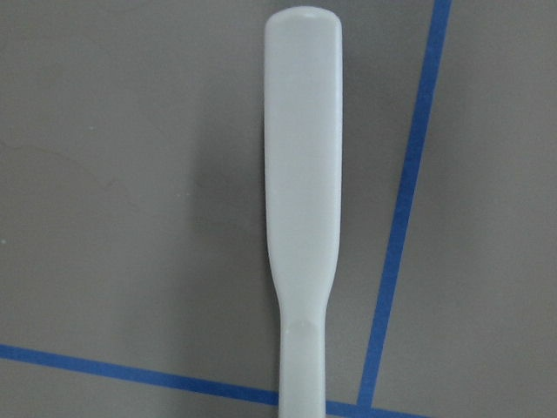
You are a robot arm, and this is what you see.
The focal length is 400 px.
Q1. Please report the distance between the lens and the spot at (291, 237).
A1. 225 millimeters

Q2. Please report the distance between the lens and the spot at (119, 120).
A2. 256 millimeters

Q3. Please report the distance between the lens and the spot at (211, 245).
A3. 265 millimeters

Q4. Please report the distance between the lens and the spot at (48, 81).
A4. 255 millimeters

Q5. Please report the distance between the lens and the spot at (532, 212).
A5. 253 millimeters

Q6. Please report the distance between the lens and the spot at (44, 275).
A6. 273 millimeters

